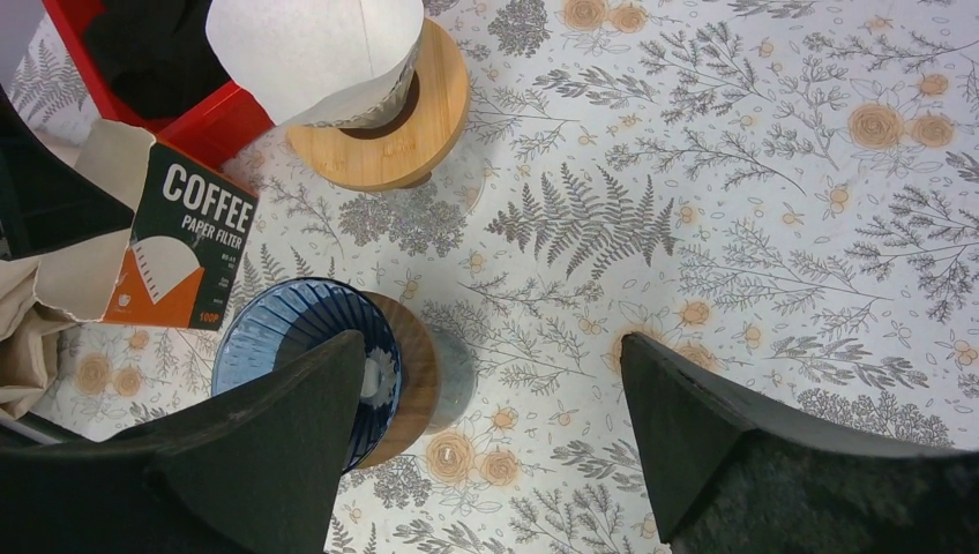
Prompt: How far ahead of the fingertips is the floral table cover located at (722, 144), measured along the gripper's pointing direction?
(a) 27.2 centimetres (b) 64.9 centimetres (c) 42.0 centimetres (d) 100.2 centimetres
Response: (a) 27.2 centimetres

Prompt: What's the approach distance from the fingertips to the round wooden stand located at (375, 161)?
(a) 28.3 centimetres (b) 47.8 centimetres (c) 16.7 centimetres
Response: (c) 16.7 centimetres

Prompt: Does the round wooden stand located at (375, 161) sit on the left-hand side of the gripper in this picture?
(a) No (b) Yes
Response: (b) Yes

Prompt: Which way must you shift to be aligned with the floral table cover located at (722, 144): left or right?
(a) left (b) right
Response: (b) right

